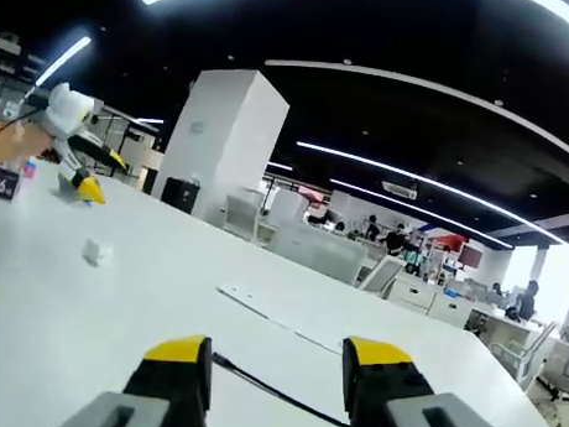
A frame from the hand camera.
The spot at pixel (119, 189) sits deeper in the scene than the spot at pixel (183, 269), by seventy-four centimetres.
The spot at pixel (119, 189) and the spot at pixel (166, 130) sit about two hundred eighty-four centimetres from each other.
Measured from the camera, the spot at pixel (82, 322) is twenty centimetres away.
Of the spot at pixel (365, 375) and the spot at pixel (198, 181), the more distant from the viewpoint is the spot at pixel (198, 181).
Looking through the camera, the spot at pixel (485, 192) is about three hundred eighty-nine centimetres away.
Seen from the camera, the spot at pixel (166, 130) lies at a depth of three hundred sixty-seven centimetres.
